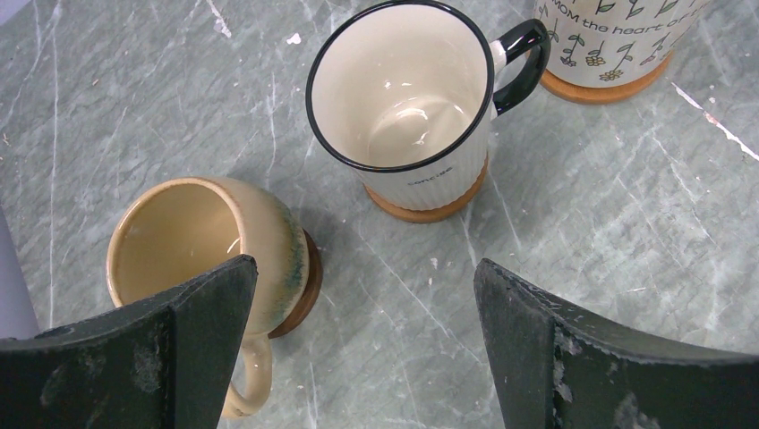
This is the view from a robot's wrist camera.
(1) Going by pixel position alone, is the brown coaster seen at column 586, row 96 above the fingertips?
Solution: Yes.
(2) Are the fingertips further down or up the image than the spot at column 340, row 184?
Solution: The fingertips are further down in the image.
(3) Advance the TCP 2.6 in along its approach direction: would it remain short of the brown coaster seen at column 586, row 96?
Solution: Yes
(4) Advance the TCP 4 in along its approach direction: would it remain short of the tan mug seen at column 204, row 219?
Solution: No
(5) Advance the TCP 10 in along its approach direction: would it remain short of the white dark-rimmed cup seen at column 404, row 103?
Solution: No
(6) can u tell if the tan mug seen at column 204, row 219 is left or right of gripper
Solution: Left, I think.
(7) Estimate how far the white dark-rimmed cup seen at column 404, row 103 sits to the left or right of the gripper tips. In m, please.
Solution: My estimate is 0.021 m right.
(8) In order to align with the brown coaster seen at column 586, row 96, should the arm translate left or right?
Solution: Confirmed: right.
